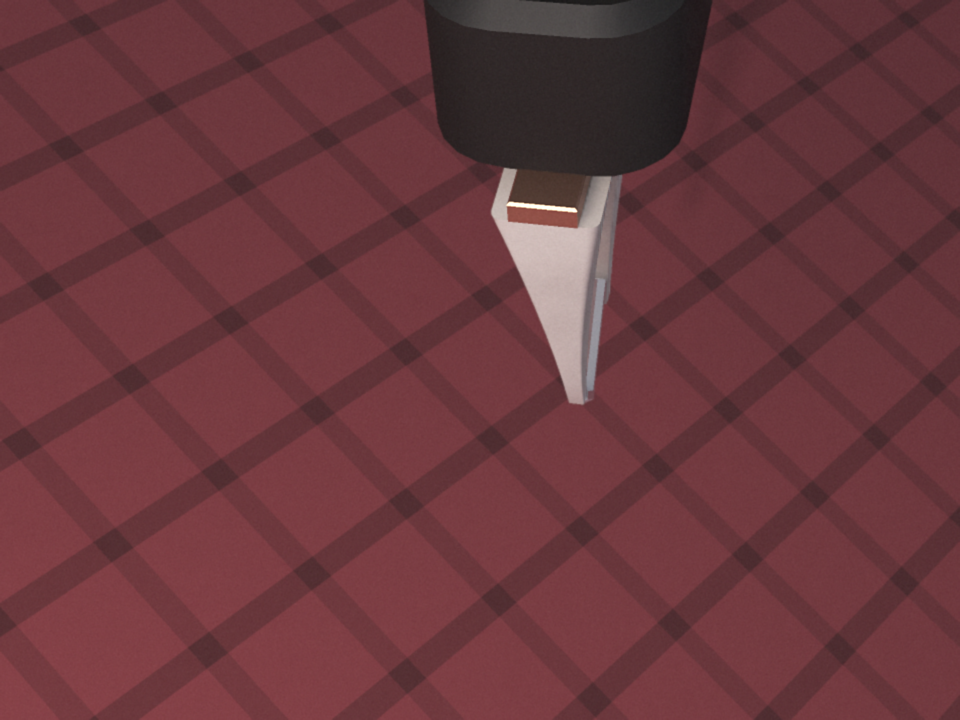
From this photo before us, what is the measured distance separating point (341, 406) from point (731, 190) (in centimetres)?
21.4

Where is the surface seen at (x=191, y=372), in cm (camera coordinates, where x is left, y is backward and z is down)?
(9.5, -58.6, 0.4)

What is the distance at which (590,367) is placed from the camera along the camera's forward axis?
492mm

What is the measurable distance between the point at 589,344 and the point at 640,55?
14.1 centimetres

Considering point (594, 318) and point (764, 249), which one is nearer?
point (594, 318)

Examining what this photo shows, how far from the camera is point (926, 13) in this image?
0.845 m

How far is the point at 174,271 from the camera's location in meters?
0.608

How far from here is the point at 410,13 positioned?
2.374ft

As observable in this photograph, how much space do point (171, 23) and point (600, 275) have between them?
25.7cm

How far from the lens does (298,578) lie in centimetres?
55.4

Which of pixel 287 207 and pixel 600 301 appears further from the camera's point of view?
pixel 287 207

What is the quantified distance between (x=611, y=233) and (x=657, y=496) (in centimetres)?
16.3

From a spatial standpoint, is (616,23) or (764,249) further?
(764,249)

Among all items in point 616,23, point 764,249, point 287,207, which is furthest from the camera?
point 764,249

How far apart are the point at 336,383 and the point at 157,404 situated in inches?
2.47

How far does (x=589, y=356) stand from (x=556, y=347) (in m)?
0.046

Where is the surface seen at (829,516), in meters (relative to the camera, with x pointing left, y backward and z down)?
(-0.126, -0.642, 0.057)

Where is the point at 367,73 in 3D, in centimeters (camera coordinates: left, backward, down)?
(4.4, -69.5, -11.2)

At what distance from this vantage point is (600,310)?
0.492 metres

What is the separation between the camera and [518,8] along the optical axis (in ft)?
1.186

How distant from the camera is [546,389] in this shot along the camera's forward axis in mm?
632

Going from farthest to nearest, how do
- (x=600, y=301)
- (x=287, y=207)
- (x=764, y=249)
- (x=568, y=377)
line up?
1. (x=764, y=249)
2. (x=287, y=207)
3. (x=600, y=301)
4. (x=568, y=377)

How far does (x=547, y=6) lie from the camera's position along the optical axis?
36.0 centimetres
